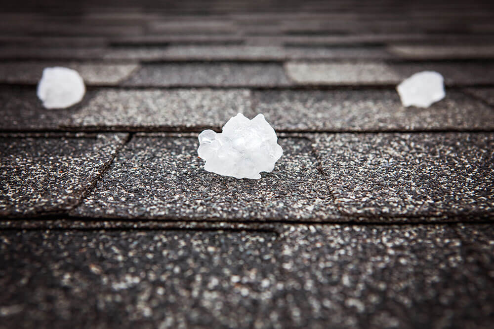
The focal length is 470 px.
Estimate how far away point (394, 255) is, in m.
0.213
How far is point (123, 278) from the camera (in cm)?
20.2
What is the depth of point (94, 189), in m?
0.255
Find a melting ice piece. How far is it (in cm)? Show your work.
Position in the image: (240, 147)
Opposite edges: (197, 152), (279, 145)
Apparent size = sqrt((279 - 197)**2 + (152 - 145)**2) = 82 px
True size ~ 4.8 cm
Distance from the camera = focal length * true size / apparent size = 470 * 4.8 / 82 = 27.5 cm
